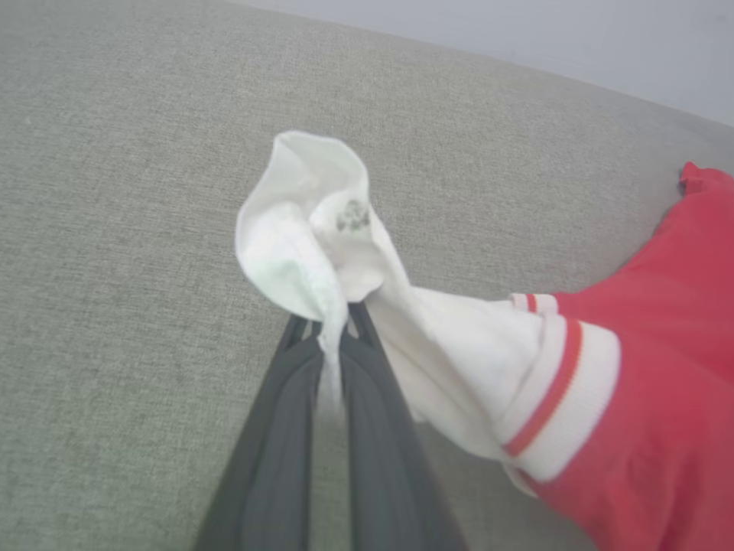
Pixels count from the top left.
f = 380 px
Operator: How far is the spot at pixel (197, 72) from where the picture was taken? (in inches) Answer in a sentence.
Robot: Measured from the camera, the spot at pixel (197, 72) is 9.8 inches away.
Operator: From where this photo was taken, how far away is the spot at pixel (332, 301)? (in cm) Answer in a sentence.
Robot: The camera is separated from the spot at pixel (332, 301) by 7.5 centimetres.
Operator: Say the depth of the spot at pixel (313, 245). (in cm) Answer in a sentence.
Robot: Seen from the camera, the spot at pixel (313, 245) lies at a depth of 7.7 centimetres.
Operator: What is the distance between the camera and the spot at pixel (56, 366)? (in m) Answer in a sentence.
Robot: From the lens, the spot at pixel (56, 366) is about 0.134 metres away.
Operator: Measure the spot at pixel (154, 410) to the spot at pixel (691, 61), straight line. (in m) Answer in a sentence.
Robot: In the real scene, the spot at pixel (154, 410) and the spot at pixel (691, 61) are separated by 0.833 metres, point to point.
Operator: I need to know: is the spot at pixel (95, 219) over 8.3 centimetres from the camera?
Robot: yes
